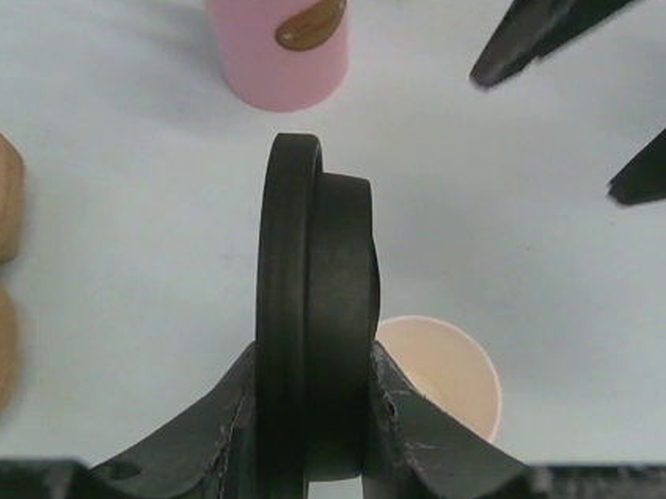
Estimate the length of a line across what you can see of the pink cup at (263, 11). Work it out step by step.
Actual size: about 9.1 cm
Edges: (211, 17), (346, 2)
Size in the image = sqrt((346 - 211)^2 + (17 - 2)^2) = 136 px
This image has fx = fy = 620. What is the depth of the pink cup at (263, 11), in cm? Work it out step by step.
Distance = focal length * actual size / size in the image = 620 * 9.1 / 136 = 41.5 cm
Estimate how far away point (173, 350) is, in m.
0.423
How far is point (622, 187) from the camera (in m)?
0.233
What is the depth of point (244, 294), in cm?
43.5
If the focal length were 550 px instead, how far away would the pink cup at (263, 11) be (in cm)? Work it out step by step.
Distance = focal length * actual size / size in the image = 550 * 9.1 / 136 = 36.8 cm
